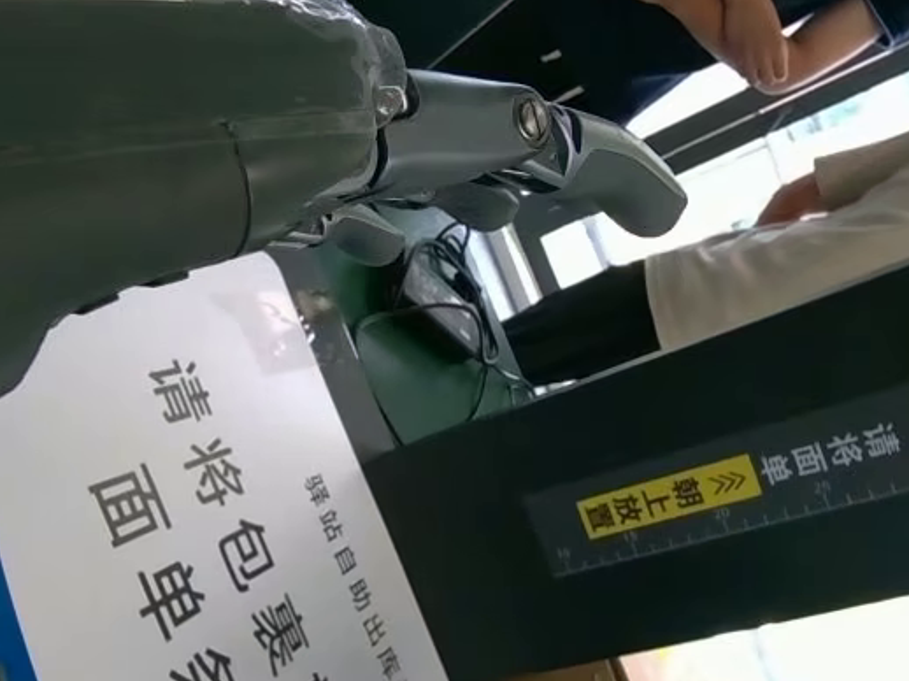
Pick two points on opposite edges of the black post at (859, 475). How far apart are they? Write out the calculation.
True size ≈ 13.7 cm
Edges: (799, 310), (903, 593)
Size in the image = √((903 - 799)² + (593 - 310)²) = 302 px
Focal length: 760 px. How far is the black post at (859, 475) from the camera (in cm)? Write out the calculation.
Distance from the camera = focal length × true size / size in the image = 760 × 13.7 / 302 = 34.5 cm
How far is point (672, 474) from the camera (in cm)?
37.3
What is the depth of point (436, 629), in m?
0.44
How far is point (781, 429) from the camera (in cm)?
35.0
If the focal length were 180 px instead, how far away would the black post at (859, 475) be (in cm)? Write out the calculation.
Distance from the camera = focal length × true size / size in the image = 180 × 13.7 / 302 = 8.2 cm
